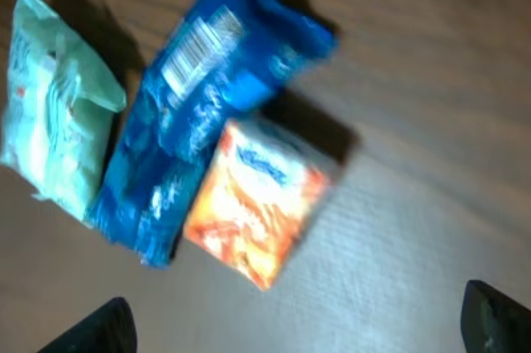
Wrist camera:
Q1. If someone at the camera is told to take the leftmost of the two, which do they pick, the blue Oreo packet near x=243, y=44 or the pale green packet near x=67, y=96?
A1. the pale green packet

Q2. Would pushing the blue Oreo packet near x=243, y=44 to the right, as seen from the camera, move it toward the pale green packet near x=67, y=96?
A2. no

